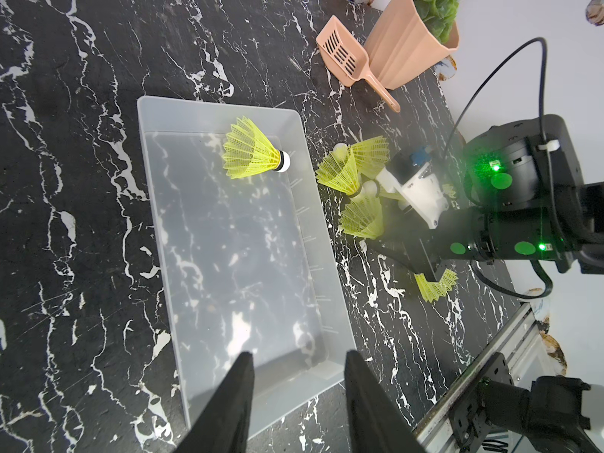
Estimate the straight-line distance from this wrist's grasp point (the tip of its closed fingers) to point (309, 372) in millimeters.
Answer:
233

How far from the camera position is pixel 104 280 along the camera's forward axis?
22.7 cm

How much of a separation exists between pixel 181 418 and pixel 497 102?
2.639ft

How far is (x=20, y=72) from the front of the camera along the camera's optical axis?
226 millimetres

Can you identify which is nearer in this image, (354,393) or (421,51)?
(354,393)

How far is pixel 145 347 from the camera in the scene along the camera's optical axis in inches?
9.15

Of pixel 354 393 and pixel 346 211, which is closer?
pixel 354 393

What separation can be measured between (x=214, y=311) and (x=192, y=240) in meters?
0.073

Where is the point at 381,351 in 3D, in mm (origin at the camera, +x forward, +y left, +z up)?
(367, -114, -167)

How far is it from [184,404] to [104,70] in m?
0.317

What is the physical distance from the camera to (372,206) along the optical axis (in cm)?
37.6

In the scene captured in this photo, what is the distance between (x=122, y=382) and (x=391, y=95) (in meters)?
0.587

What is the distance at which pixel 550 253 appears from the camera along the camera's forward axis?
22.4 centimetres

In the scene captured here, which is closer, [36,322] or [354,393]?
[354,393]

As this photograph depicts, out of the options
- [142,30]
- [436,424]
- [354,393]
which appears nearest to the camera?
[354,393]

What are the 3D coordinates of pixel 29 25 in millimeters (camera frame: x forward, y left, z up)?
(236, 260, 180)

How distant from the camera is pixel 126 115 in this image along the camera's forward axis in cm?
26.2

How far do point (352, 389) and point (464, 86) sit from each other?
777 millimetres

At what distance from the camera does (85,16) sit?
0.857 ft

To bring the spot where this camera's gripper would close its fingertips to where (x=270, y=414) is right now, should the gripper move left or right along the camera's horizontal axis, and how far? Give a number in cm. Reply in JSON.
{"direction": "left", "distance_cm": 2.9}

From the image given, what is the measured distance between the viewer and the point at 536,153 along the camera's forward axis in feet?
0.682

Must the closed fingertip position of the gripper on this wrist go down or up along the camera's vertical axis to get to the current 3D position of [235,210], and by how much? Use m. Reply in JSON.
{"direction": "up", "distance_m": 0.066}

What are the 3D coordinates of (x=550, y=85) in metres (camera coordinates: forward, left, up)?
(0.521, -0.516, 0.274)

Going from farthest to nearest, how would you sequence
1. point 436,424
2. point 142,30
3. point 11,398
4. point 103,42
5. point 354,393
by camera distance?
point 436,424
point 142,30
point 103,42
point 11,398
point 354,393

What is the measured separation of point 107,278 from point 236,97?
0.806 feet

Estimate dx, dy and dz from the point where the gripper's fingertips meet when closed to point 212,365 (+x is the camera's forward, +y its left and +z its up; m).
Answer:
(0.158, 0.089, -0.081)

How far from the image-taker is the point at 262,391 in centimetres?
27.4
